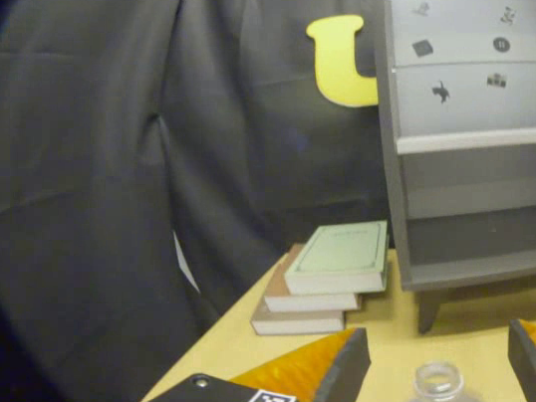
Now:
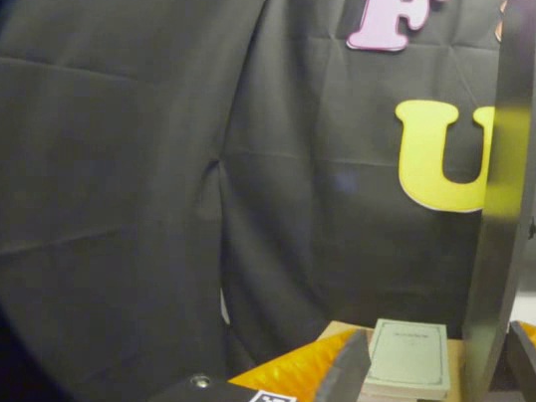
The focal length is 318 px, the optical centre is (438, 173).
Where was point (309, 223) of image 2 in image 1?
[245, 151]
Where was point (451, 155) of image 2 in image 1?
[362, 55]
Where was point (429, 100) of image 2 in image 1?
[336, 16]
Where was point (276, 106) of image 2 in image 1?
[203, 55]
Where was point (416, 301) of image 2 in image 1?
[358, 207]
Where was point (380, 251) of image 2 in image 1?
[313, 162]
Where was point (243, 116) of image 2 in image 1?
[177, 72]
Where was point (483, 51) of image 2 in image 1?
out of view
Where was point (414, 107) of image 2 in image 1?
[323, 25]
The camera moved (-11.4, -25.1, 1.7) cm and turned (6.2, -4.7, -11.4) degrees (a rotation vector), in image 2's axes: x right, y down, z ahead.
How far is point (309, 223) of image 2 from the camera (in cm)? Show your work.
Match in image 1: (245, 151)
Lens distortion: too large to triangulate
Depth ≈ 86.0 cm
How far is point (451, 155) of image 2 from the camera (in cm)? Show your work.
Match in image 1: (362, 55)
Lens distortion: too large to triangulate
Depth ≈ 87.2 cm
